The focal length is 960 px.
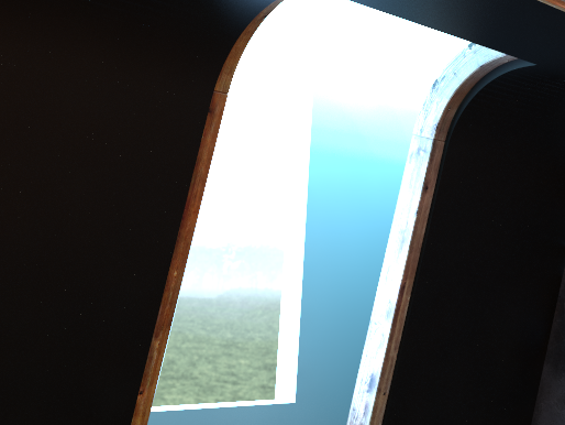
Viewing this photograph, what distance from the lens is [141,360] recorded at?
4.76 m

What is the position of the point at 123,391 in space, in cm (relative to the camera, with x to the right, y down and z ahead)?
(-72, 79, 475)

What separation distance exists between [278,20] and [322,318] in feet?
6.65

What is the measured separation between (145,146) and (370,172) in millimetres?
2882

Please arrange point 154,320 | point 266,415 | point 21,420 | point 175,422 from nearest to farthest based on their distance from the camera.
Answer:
point 21,420
point 154,320
point 175,422
point 266,415

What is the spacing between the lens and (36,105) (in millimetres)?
4102

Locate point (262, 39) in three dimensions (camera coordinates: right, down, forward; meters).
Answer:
(-0.14, -1.15, 6.41)

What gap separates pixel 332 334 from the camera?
6780 mm

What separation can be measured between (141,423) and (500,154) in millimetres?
2728

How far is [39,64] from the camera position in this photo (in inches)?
160

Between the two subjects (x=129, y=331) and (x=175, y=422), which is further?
(x=175, y=422)

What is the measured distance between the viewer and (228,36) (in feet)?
14.7

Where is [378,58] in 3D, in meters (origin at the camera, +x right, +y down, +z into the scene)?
(0.72, -1.14, 7.16)

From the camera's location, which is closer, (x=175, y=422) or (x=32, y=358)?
(x=32, y=358)

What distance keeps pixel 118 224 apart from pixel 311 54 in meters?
2.65

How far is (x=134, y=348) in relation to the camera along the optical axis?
15.5 ft

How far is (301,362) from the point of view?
659 cm

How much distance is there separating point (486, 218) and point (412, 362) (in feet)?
3.27

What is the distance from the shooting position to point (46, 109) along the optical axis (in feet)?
13.6

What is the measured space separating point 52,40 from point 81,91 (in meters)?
0.27

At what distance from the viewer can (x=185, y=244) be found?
4.78 metres

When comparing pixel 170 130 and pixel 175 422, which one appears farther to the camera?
pixel 175 422

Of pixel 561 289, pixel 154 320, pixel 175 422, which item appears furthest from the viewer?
pixel 561 289
